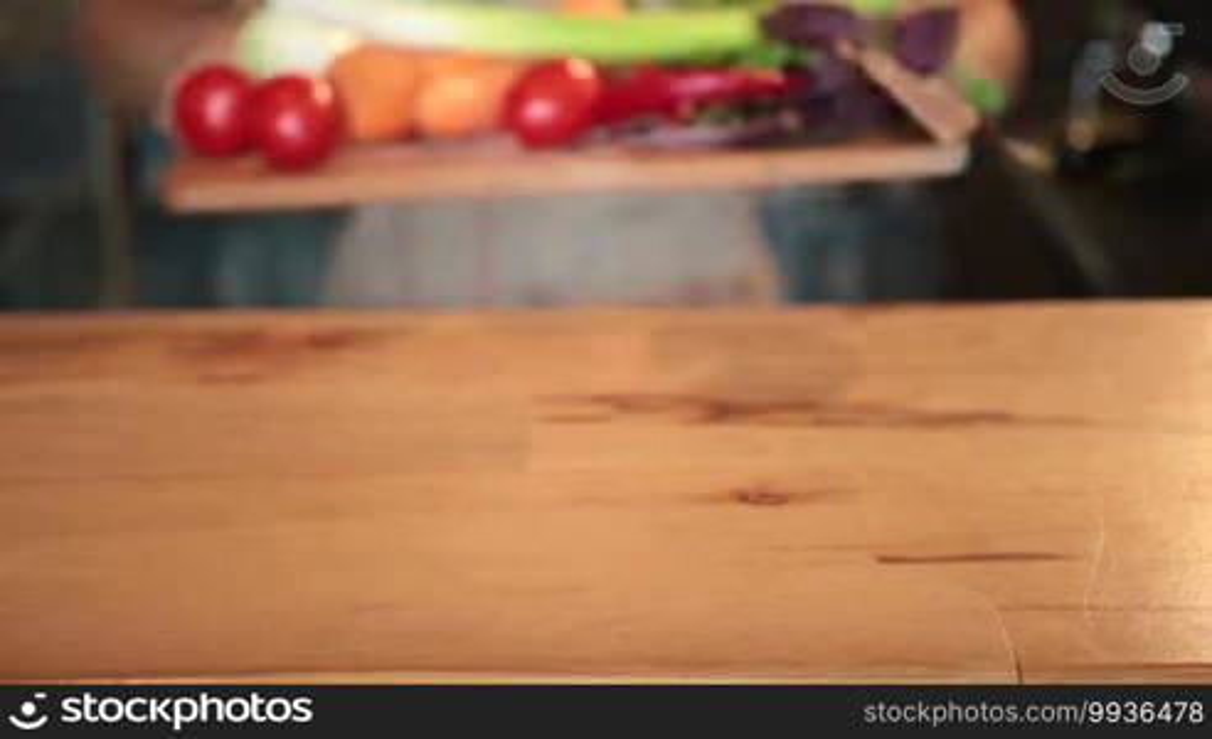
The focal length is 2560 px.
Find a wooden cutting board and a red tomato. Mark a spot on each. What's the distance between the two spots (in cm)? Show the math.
Wooden cutting board: pixel (540, 171), depth: about 135.4 cm
Red tomato: pixel (555, 102), depth: about 134.4 cm
Gap across the image: about 3.6 cm
Depth gap = 135.4 - 134.4 = 1.0 cm
Straight-line distance = sqrt(gap across the image^2 + depth gap^2) = sqrt(3.6^2 + 1.0^2) = 3.7 cm
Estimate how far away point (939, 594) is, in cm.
108.1
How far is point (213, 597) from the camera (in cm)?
108.1
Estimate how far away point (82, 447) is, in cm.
119.8
